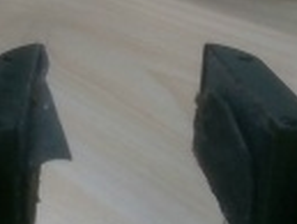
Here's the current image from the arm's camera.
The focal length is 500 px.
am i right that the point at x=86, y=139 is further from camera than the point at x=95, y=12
no
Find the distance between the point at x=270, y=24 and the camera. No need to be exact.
10 inches
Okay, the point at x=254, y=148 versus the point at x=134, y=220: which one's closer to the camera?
the point at x=254, y=148
